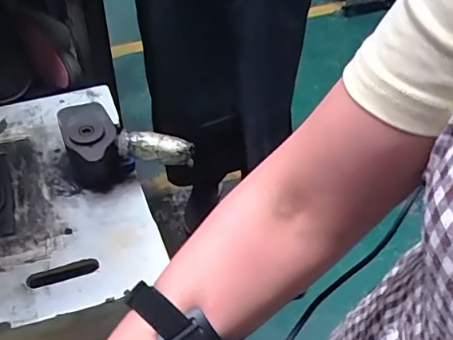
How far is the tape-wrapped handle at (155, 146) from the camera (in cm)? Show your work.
Edge pixels: (116, 139), (193, 155)
Actual size: about 9.5 cm
Apparent size = sqrt((193 - 116)^2 + (155 - 139)^2) = 79 px
Focal length: about 480 px
Distance = focal length * actual size / apparent size = 480 * 9.5 / 79 = 57.7 cm
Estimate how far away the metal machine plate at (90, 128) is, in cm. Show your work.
Edge pixels: (60, 130), (116, 130)
Actual size: about 7.1 cm
Apparent size = 116 - 60 = 56 px
Distance = focal length * actual size / apparent size = 480 * 7.1 / 56 = 60.9 cm
